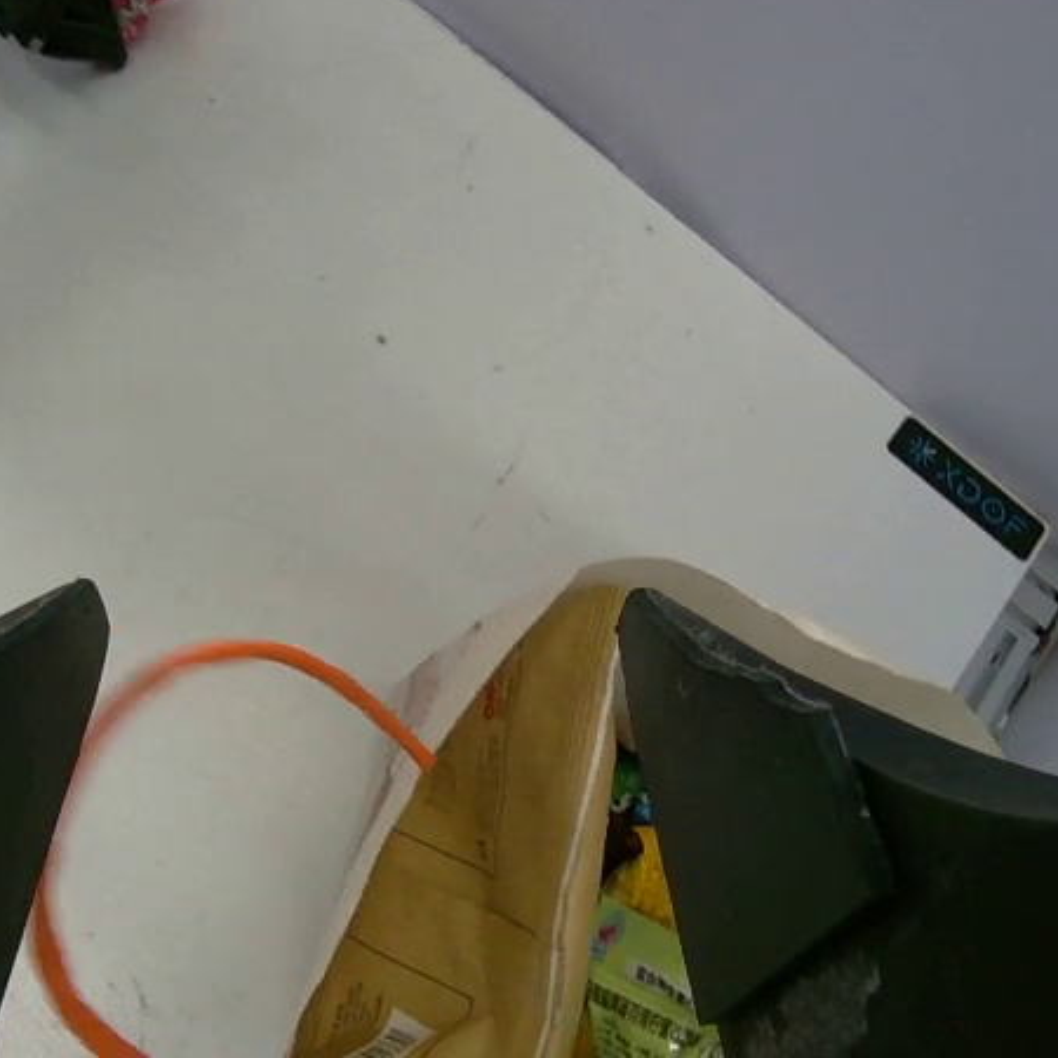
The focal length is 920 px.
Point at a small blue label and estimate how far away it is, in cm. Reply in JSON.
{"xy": [965, 490], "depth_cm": 58.2}
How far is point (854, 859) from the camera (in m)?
0.07
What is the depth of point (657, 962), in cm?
31.6
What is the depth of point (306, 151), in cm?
60.5
